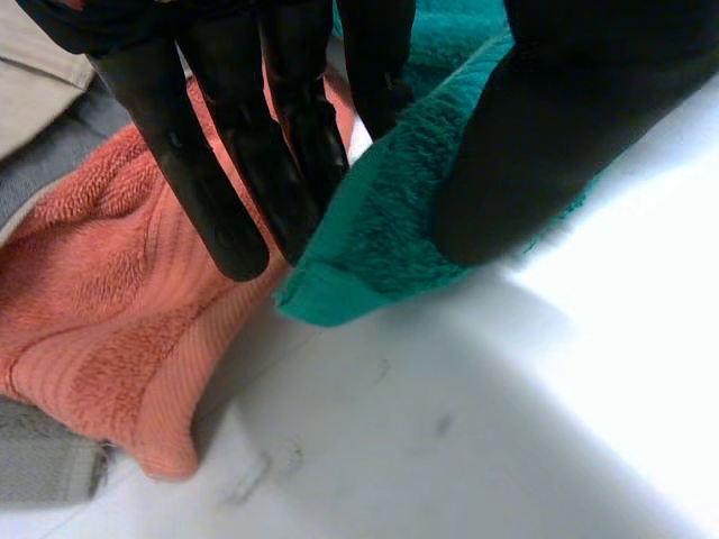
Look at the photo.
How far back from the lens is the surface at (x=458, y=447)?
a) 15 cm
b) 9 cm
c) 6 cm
a
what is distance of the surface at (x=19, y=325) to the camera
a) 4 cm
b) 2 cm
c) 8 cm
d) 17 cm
d
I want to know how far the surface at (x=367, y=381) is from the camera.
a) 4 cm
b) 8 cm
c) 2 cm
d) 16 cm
d
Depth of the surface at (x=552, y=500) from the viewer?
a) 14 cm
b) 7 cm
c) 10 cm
a
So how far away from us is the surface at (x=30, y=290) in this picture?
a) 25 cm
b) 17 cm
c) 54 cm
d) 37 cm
b
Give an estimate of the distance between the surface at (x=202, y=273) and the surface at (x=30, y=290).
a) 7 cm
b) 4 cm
a
